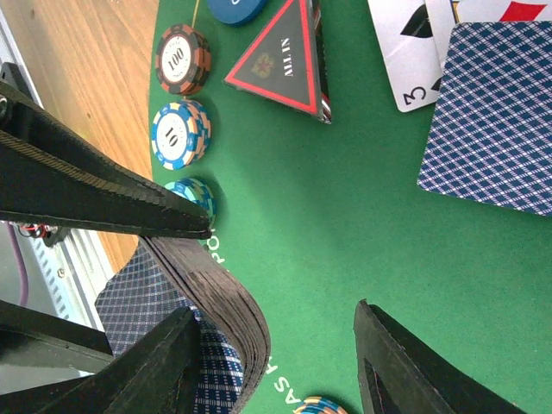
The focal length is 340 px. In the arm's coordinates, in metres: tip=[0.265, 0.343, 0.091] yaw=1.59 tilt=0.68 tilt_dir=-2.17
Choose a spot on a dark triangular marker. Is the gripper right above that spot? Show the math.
Dark triangular marker: pixel (285, 56)
Going straight down, the gripper lands at: (279, 324)
Offset right in the picture ≈ -0.039 m
Offset up in the picture ≈ 0.100 m
Picture right, in the arm's axes = (cos(yaw), sin(yaw)) = (cos(1.59), sin(1.59)) = (-0.019, 1.000)
Picture up, in the arm's axes = (-sin(yaw), cos(yaw)) = (-1.000, -0.019)
Move = offset right · picture right + offset up · picture up = -0.039 · (-0.019, 1.000) + 0.100 · (-1.000, -0.019) = (-0.099, -0.041) m
Goal = tip + move = (0.265, 0.343) + (-0.099, -0.041) = (0.166, 0.302) m
Length of the move = √((-0.099)² + (-0.041)²) = 0.107 m
Lined up (within 0.02 m)? 0.107 ≥ 0.02, so no
